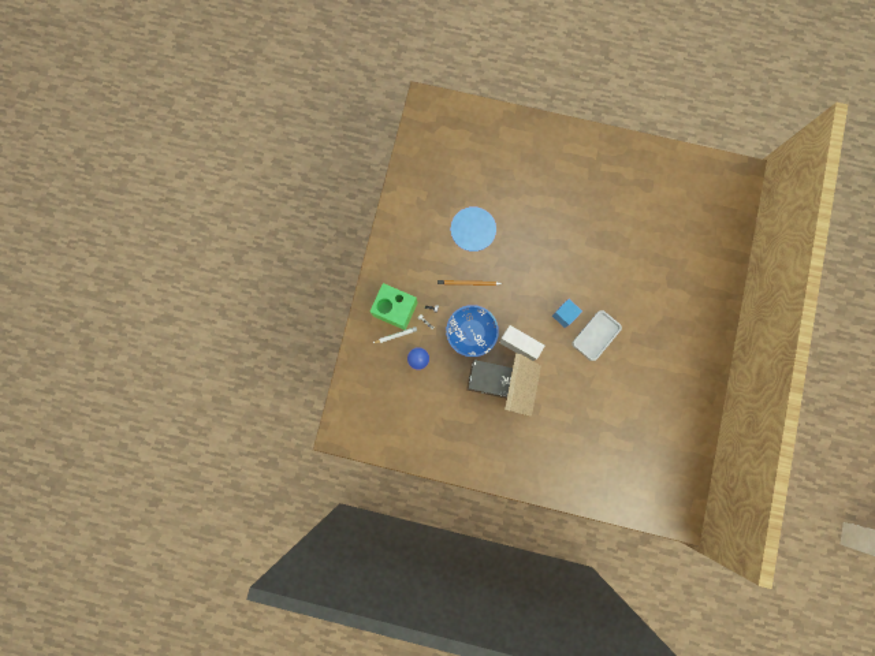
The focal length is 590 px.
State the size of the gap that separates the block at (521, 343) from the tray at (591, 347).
6.7 centimetres
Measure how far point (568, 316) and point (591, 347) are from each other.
8.7 centimetres
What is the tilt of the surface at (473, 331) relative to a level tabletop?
0°
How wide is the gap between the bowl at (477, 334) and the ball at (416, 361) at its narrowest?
4.6 centimetres
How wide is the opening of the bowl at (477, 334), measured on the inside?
9.4 centimetres
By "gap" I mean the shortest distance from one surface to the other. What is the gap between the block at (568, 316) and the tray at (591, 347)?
2.7 centimetres
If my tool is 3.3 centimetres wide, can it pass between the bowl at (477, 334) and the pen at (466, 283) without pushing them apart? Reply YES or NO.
YES
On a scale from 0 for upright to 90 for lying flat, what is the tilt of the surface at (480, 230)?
90°
